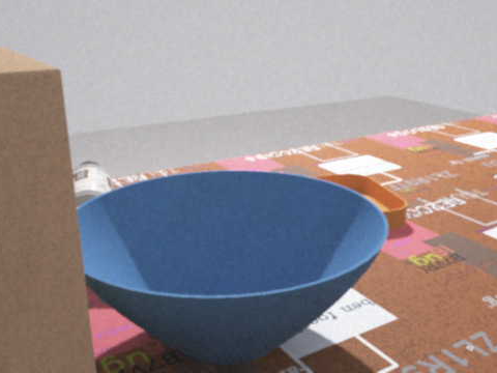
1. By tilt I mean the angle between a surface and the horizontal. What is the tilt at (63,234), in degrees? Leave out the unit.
90
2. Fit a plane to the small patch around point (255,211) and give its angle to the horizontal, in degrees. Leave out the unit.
54
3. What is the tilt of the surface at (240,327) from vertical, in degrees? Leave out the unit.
35
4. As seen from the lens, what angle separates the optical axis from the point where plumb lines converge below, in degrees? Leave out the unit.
71
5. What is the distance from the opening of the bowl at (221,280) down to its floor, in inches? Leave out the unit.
3.4
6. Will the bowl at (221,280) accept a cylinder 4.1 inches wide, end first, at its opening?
yes
